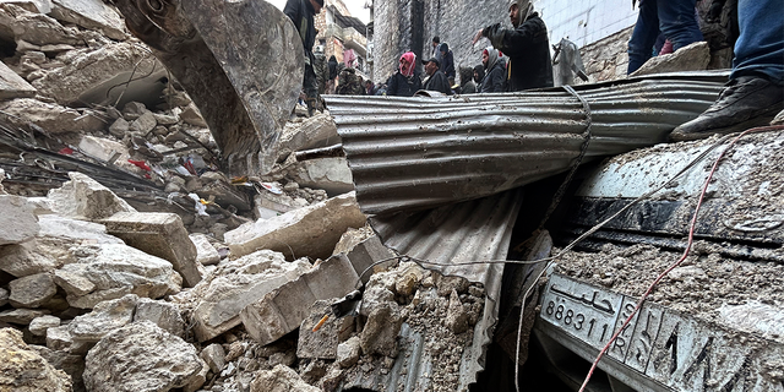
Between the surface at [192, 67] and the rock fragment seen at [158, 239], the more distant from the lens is the surface at [192, 67].
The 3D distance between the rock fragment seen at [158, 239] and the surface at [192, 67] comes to 0.92 m.
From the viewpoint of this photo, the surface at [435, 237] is 1.05 m away.
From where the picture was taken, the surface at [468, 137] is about 1.02 m away.
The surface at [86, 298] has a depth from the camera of 1.39 m.
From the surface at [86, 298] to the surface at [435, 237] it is 1.20 m.
